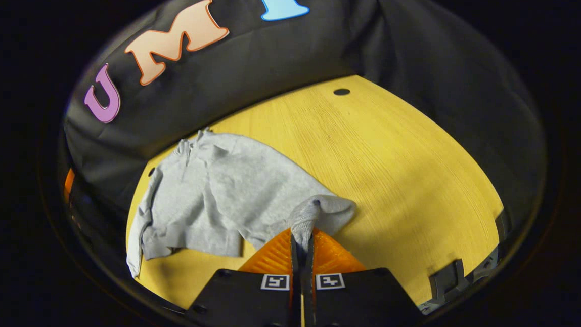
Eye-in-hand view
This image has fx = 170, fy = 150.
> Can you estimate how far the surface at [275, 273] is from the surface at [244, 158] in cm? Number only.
29.4
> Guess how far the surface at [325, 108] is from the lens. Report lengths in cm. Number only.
42.1
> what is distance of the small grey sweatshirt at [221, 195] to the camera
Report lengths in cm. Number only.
27.8
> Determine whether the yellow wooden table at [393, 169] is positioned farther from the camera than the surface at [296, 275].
yes
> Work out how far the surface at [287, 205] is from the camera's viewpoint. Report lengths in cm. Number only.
24.5
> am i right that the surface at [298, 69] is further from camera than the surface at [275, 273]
yes
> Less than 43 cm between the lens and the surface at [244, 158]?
yes
